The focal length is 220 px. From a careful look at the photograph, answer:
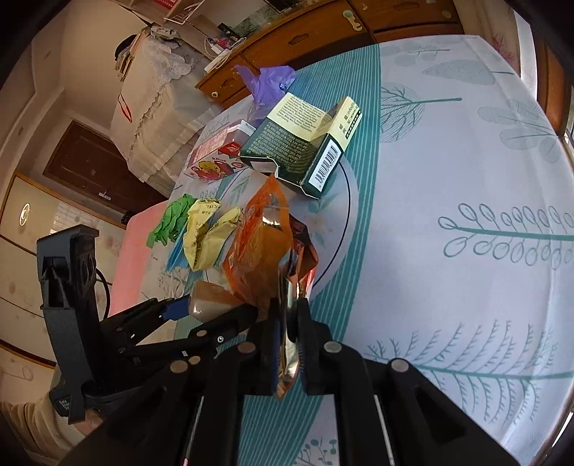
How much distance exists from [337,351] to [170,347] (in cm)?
9.2

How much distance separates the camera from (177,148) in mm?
1235

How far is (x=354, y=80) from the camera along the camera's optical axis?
20.4 cm

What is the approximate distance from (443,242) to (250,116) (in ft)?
0.839

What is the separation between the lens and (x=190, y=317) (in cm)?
24.7

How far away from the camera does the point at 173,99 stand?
0.854 m

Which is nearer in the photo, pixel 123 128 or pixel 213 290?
pixel 213 290

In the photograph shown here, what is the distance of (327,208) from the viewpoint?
173 mm

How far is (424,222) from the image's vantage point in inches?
4.75

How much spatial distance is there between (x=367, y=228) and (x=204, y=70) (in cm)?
134.5

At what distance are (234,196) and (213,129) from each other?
30.2 centimetres

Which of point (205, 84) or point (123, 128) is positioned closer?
point (205, 84)

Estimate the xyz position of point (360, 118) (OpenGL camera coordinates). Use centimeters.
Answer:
(6.7, 12.0, -17.1)

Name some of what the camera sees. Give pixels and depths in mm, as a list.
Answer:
- orange snack bag (261, 251): 118 mm
- patterned cloth (466, 179): 107 mm

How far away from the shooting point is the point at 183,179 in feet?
1.443

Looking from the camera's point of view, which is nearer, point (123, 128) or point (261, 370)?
point (261, 370)

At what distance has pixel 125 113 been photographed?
1127mm

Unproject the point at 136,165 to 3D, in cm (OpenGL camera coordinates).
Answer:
(-145.1, 78.4, -163.9)
